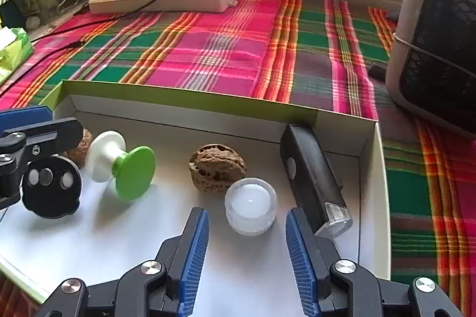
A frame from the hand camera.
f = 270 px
Question: For a 0.015 m opening, is the bumpy walnut at (215, 166) narrow enough?
Answer: No

Question: Along the viewing direction, how far away is the bumpy walnut at (215, 166)?
Answer: The bumpy walnut at (215, 166) sits about 0.140 m away.

